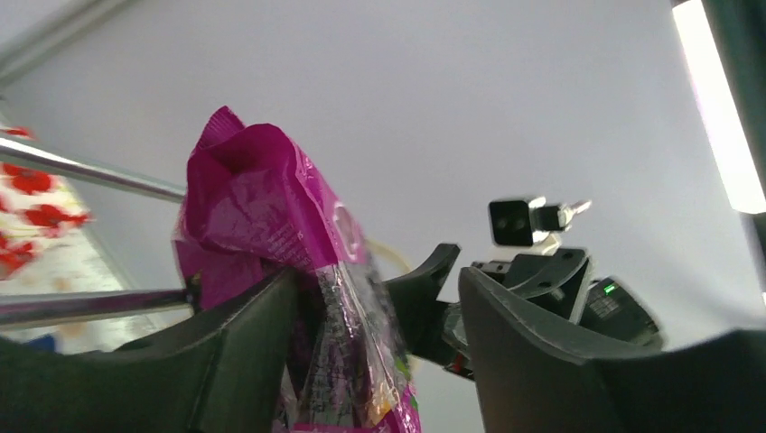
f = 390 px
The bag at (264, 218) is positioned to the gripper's left.
